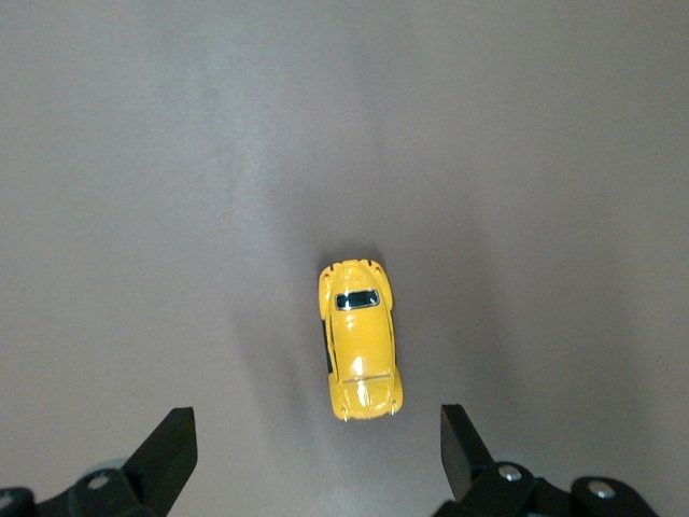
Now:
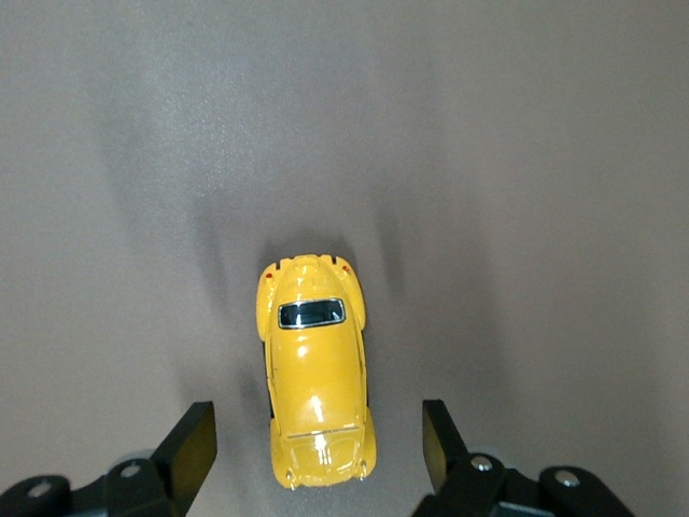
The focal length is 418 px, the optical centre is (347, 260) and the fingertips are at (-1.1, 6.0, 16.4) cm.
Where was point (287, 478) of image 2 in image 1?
[342, 412]
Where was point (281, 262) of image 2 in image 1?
[334, 265]
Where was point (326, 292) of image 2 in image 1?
[365, 285]
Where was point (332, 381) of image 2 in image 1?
[371, 346]
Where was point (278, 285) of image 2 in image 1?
[333, 282]
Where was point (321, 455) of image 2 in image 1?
[364, 397]
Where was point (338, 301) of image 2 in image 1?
[374, 291]
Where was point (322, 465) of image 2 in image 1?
[365, 405]
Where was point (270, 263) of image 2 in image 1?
[326, 266]
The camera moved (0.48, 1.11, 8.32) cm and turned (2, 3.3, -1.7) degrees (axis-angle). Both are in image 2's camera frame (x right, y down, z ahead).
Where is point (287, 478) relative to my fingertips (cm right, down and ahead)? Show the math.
Match in image 1: (342, 412)
Lens distortion: small
With the camera's turn undone = (342, 412) rotated by (-2, -3.3, 1.7) degrees = (313, 429)
Shift in y = 429 − 478 = -49 px
Pixels from centre = 429 − 260 = 169 px
Depth = (focal length × move down − pixels from centre × move ahead) / shift = (418 × 1.11 − 169 × 8.32) / (-49) = (463.98 − 1406.08) / (-49) = -942.1 / (-49) = 19.2 cm
Right of the camera = (x − centre x) × depth / focal length = (287 − 347) × 19.2 / 418 = -2.8 cm
Down from the camera = (y − centre y) × depth / focal length = (478 − 260) × 19.2 / 418 = 10.0 cm
Offset = (right, down, depth) − fingertips = (-2.8, 10.0, 19.2) − (-1.1, 6.0, 16.4) = (-1.7, 4.0, 2.8) cm
Between the fingers? no
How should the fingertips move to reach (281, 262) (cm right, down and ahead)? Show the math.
Match in image 1: (334, 265)
Lens distortion: small
With the camera's turn undone = (334, 265) rotated by (-2, -3.3, 1.7) degrees = (309, 279)
Shift in x = 309 − 281 = 28 px
Pixels from centre = 309 − 347 = -38 px
Depth = (focal length × move right − pixels from centre × move ahead) / shift = (418 × 0.48 − (-38) × 8.32) / 28 = (200.64 − (-316.16)) / 28 = 516.8 / 28 = 18.5 cm
Right of the camera = (x − centre x) × depth / focal length = (281 − 347) × 18.5 / 418 = -2.9 cm
Down from the camera = (y − centre y) × depth / focal length = (262 − 260) × 18.5 / 418 = 0.1 cm
Offset = (right, down, depth) − fingertips = (-2.9, 0.1, 18.5) − (-1.1, 6.0, 16.4) = (-1.8, -5.9, 2.1) cm
Between the fingers? no
